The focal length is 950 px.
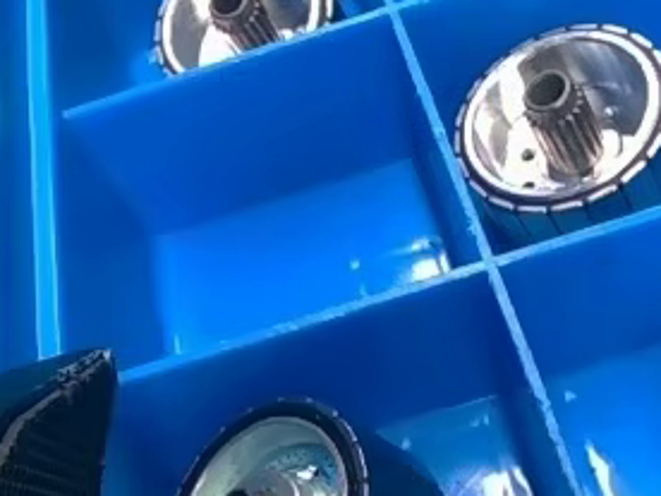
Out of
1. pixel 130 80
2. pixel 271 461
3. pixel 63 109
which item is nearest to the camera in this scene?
pixel 271 461

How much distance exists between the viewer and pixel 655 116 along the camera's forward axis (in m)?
0.138

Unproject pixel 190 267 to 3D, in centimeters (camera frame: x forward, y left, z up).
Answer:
(17.3, 2.5, -0.4)

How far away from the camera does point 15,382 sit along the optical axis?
87 millimetres

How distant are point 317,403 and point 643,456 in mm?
49

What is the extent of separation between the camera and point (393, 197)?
0.561 ft

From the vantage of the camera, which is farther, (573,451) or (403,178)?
(403,178)

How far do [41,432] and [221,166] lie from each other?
0.301 feet

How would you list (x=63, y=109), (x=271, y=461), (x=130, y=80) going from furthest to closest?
(x=130, y=80)
(x=63, y=109)
(x=271, y=461)

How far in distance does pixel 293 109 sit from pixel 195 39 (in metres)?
0.026

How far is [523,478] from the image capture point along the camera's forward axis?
0.137m

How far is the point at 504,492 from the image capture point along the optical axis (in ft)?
0.448

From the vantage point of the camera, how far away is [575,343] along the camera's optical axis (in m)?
0.138

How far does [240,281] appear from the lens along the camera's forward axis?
16.9 centimetres

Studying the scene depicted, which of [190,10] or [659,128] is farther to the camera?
[190,10]

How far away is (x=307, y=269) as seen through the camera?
16.8 centimetres

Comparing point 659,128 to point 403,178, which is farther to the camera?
point 403,178

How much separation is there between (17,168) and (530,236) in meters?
0.076

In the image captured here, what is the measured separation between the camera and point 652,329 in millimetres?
139

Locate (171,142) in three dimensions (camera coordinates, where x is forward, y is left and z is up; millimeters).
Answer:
(160, 27, 18)

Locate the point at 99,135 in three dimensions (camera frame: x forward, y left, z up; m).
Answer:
(0.156, 0.038, 0.018)

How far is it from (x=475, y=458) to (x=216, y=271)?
5.9cm

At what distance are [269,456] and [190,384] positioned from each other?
0.014 metres
